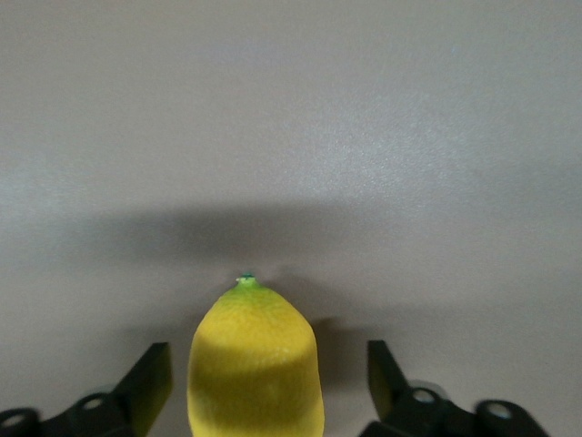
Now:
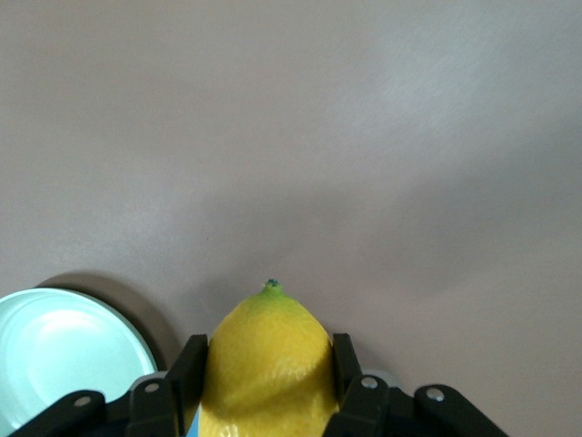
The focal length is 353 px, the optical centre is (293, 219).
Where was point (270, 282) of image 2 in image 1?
moved
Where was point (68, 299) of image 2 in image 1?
out of view
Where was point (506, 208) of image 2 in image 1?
[23, 334]
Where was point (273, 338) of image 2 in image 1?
moved
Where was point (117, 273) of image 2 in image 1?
out of view
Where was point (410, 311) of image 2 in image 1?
out of view
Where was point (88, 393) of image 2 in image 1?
on the gripper
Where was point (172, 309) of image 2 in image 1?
out of view
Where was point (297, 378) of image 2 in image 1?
moved
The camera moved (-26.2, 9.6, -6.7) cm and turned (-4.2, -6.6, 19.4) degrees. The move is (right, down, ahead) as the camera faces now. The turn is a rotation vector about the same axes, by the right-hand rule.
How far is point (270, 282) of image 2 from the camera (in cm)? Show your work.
Same point in image 1: it moved, so can't triangulate
Depth: about 17.2 cm
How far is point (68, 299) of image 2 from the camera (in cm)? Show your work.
Same point in image 1: out of view, so can't triangulate
Depth: about 31.1 cm
